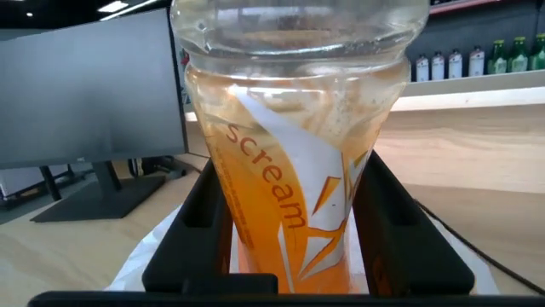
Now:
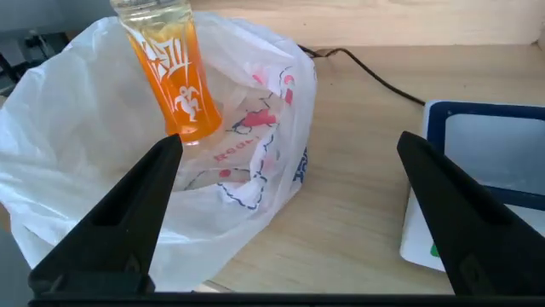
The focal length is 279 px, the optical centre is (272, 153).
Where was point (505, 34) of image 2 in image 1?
out of view
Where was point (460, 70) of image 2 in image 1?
out of view
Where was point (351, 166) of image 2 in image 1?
out of view
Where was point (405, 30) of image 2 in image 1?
[477, 173]
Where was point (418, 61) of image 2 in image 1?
[510, 218]
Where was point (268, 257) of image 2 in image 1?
out of view
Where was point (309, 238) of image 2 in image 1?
out of view
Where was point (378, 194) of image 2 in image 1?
out of view
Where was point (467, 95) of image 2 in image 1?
out of view
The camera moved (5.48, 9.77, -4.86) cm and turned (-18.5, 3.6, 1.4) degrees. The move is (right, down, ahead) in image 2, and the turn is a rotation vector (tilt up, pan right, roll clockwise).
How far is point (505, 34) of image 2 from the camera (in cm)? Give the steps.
Match in image 1: out of view, so can't triangulate
Estimated depth: about 41.9 cm
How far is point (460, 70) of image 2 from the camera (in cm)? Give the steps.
Match in image 1: out of view, so can't triangulate
Estimated depth: about 38.4 cm
